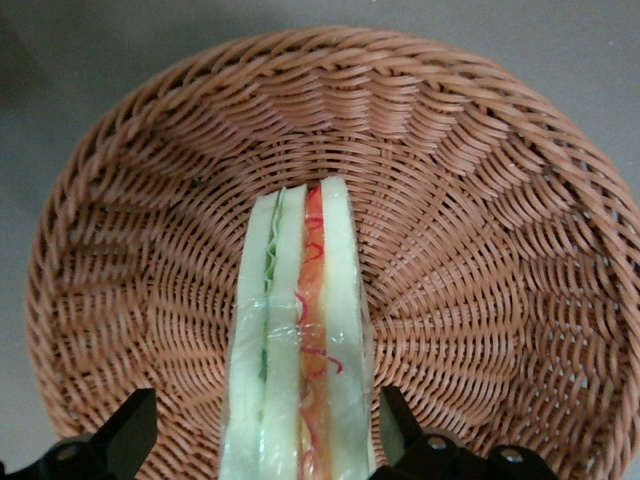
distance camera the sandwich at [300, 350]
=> 142 mm
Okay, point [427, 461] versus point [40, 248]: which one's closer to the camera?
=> point [427, 461]
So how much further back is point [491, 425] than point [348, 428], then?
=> 95 mm
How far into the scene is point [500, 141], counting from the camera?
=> 162 mm
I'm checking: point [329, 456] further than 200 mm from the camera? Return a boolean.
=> false
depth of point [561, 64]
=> 193 mm
